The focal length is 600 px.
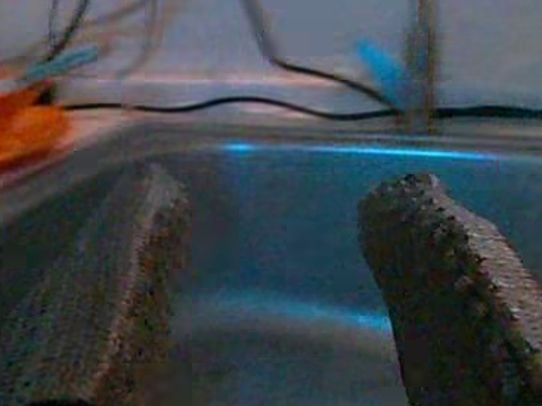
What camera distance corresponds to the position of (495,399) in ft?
0.222

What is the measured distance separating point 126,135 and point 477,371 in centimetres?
49.6

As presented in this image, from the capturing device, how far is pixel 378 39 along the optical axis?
50.2 centimetres

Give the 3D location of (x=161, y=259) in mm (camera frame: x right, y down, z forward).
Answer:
(-15, 8, 82)

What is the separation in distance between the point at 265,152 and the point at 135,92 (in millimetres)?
194

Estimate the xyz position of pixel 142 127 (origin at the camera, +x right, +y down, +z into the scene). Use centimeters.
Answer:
(-12.1, -7.1, 55.1)

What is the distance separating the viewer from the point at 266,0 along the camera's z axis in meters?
0.520

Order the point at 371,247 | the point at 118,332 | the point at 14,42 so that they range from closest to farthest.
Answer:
the point at 118,332
the point at 371,247
the point at 14,42

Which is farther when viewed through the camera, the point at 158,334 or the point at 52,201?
the point at 52,201

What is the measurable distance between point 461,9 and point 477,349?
1.557 ft

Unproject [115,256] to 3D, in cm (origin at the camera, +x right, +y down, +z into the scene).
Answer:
(-1.9, 0.7, 7.4)

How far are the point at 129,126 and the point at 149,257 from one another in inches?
19.73

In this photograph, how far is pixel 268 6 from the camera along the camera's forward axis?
52.3cm

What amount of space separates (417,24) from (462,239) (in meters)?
0.430

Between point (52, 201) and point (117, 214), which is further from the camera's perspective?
point (52, 201)

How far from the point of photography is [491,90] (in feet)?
1.668

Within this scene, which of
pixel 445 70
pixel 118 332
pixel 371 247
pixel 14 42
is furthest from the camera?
pixel 14 42

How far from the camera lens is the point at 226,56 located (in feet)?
1.819

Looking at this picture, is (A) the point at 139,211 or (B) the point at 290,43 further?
(B) the point at 290,43

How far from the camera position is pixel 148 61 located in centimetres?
58.2

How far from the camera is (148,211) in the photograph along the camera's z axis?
0.084 m

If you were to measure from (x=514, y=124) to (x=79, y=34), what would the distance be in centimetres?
42.3

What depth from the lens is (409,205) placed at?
9.4 cm
